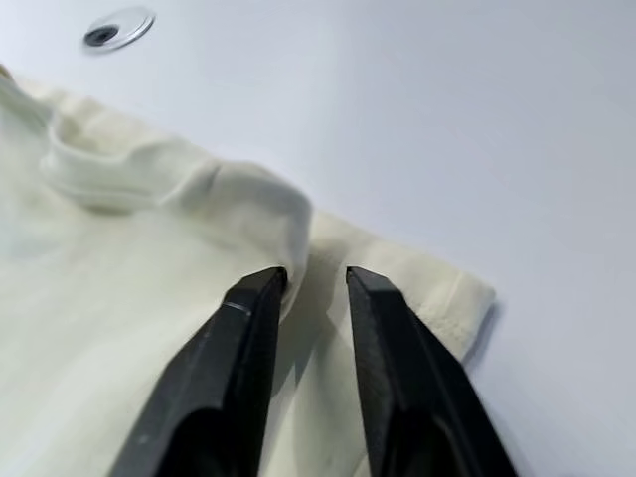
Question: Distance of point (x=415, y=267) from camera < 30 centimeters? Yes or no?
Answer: Yes.

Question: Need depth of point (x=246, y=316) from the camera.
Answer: 6.6 centimeters.

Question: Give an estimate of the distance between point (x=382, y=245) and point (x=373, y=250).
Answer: 0.5 centimeters.

